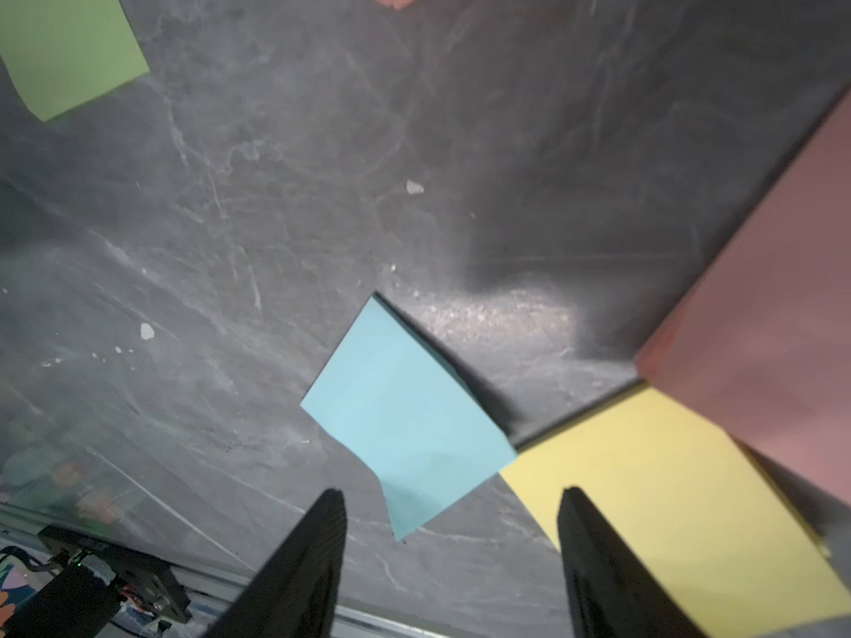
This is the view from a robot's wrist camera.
### What is the projected distance from the fingertips to the loose blue page at 406,416 along the approach direction?
1. 5.6 cm
2. 18.3 cm
3. 8.3 cm
4. 12.3 cm
1.

### How far do the fingertips need to slide left or right to match up with the loose blue page at 406,416? Measure in cm.
Left: 1.6 cm

